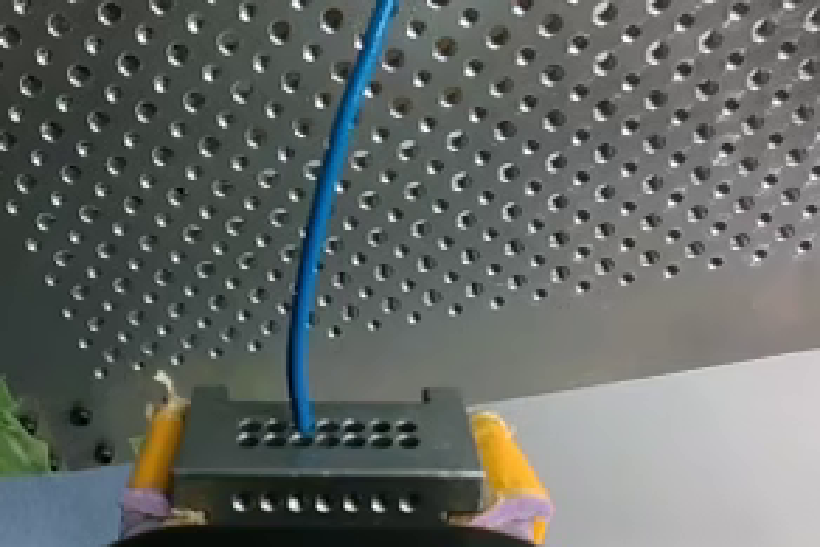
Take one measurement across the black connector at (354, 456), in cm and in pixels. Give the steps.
Real size ~ 4.0 cm
Edge pixels: (175, 455), (479, 458)
Apparent size = sqrt((479 - 175)**2 + (458 - 455)**2) = 304 px
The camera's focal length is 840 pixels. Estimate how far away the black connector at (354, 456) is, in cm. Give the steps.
Depth = focal length * real size / apparent size = 840 * 4.0 / 304 = 11.1 cm
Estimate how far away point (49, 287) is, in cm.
39.4
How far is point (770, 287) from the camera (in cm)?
40.3
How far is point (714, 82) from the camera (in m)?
0.339
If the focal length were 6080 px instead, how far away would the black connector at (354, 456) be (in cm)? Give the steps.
Depth = focal length * real size / apparent size = 6080 * 4.0 / 304 = 80.0 cm
